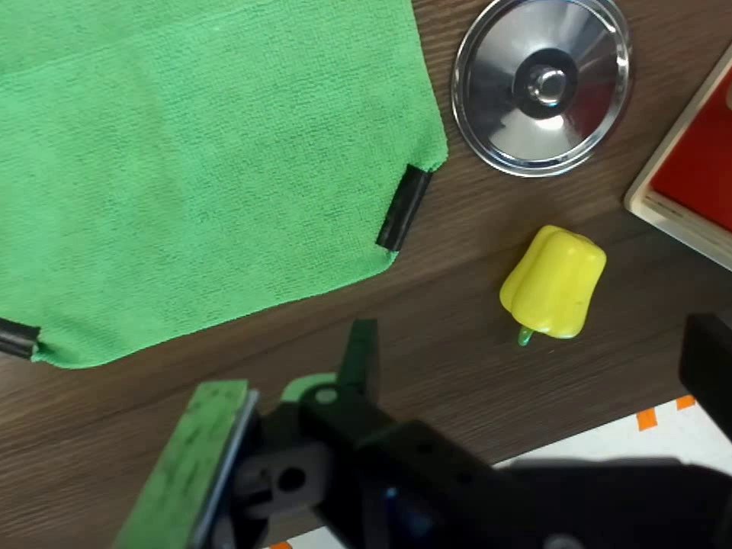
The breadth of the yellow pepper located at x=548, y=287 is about 4.6cm.
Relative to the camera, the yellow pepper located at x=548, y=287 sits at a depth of 30.0cm.
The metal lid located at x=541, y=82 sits 28.6cm from the camera.
